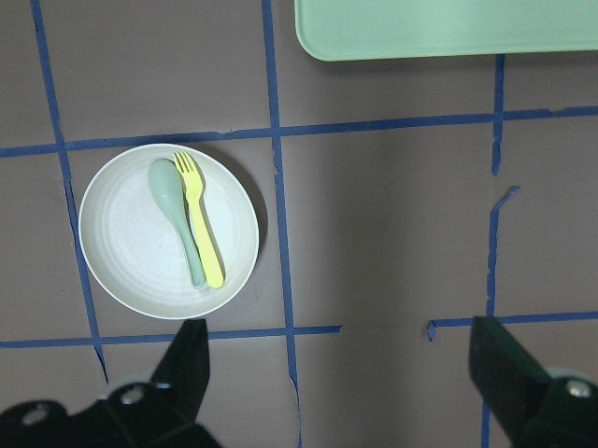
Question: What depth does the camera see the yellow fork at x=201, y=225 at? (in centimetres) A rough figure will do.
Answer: It's roughly 49 cm from the lens.

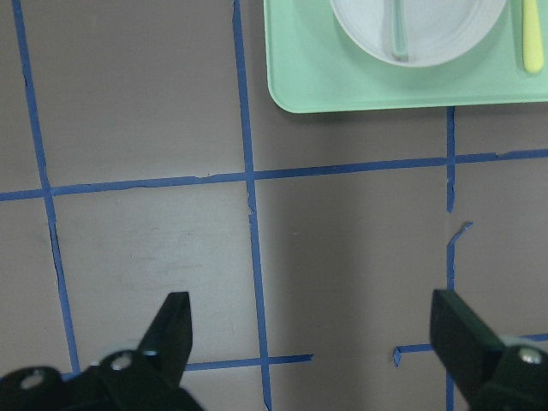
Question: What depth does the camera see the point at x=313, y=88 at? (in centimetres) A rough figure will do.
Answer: It's roughly 46 cm from the lens.

